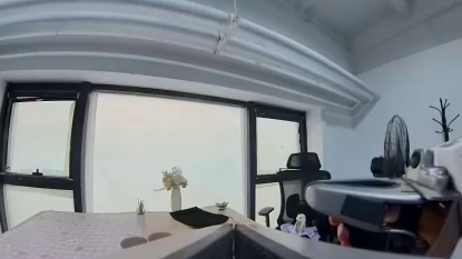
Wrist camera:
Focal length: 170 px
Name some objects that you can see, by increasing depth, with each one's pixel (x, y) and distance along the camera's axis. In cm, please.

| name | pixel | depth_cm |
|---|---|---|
| black cloth | [195, 218] | 100.4 |
| small potted plant | [173, 180] | 105.9 |
| flower vase | [176, 193] | 110.2 |
| black office chair | [302, 169] | 164.8 |

